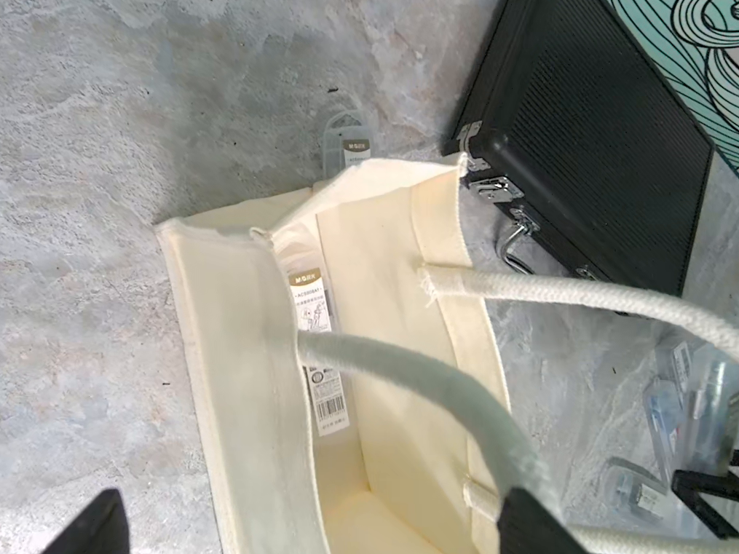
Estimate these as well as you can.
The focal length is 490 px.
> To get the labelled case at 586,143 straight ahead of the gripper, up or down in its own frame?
down
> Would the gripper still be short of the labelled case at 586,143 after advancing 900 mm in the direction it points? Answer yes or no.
no
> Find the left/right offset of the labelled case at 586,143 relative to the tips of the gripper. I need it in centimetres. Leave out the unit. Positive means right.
25.0
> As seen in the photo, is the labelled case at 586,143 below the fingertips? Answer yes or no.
no
